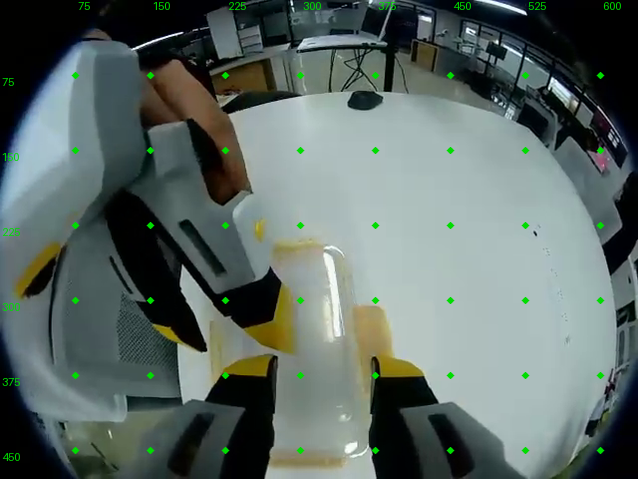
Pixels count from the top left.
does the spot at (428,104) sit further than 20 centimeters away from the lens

yep

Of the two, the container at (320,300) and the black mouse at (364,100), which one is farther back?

black mouse

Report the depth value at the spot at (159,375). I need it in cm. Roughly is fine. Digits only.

18

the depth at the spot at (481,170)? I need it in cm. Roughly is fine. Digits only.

29

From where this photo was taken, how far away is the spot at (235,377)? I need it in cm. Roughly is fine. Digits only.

7

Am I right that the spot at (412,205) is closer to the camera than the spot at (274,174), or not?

yep

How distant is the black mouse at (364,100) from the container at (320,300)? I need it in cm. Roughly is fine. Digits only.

44

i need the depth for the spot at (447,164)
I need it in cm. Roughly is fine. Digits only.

30

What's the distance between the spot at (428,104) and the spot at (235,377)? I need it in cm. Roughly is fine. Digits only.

66

